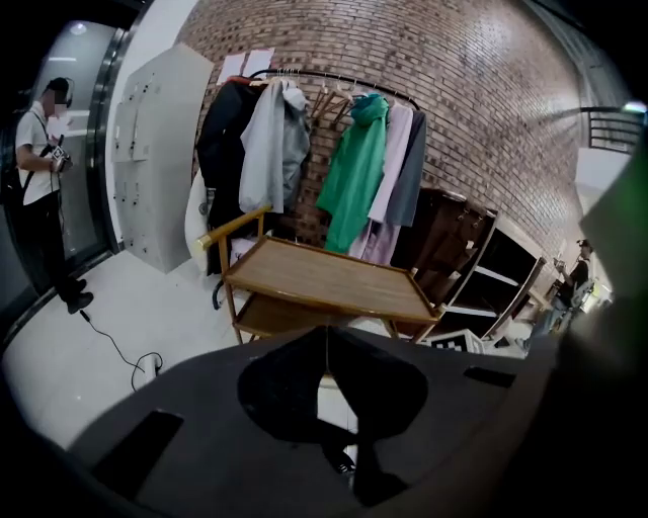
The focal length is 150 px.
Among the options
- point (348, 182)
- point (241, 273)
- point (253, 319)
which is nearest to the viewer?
point (241, 273)

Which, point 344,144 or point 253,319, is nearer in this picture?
point 253,319

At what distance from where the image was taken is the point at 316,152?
0.895 m

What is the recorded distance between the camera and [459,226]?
556mm

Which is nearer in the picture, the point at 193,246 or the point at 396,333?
the point at 396,333

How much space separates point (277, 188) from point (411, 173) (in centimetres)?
60.6

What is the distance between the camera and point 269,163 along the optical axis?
1.982 ft

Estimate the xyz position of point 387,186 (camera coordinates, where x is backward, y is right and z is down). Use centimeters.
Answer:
(-54.5, 24.5, -27.5)

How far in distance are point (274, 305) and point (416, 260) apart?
0.682 m

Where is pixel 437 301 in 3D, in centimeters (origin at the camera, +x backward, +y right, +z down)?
(-73.1, 63.9, 25.7)

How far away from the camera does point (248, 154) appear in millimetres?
515

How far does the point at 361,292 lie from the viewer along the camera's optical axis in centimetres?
45.6

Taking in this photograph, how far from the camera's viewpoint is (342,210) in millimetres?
627

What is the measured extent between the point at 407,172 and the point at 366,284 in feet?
1.540

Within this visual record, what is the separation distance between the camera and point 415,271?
597 millimetres

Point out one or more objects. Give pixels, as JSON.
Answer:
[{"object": "rack", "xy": [342, 78]}, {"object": "person", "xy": [43, 191]}]

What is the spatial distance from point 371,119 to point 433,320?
75.8 cm

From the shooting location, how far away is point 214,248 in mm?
877
